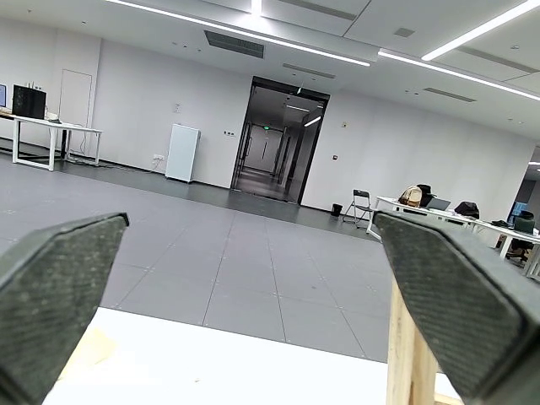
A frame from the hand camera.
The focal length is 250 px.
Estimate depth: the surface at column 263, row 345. Maybe 412 mm.
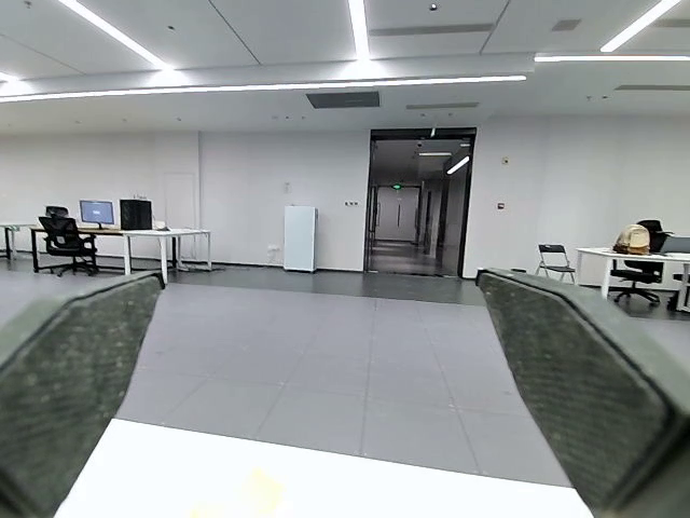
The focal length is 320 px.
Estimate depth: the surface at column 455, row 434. Maybe 1466 mm.
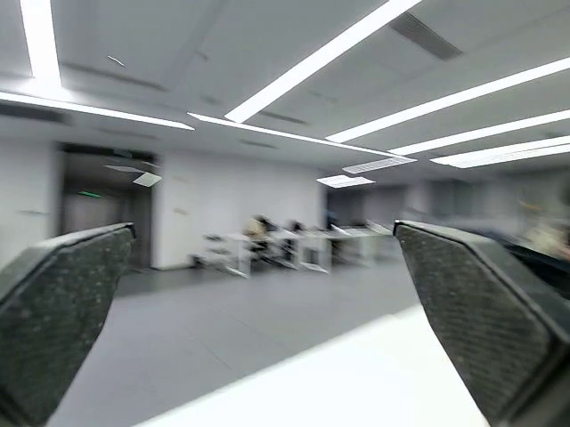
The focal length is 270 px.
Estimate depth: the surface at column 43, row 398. Maybe 75 mm.
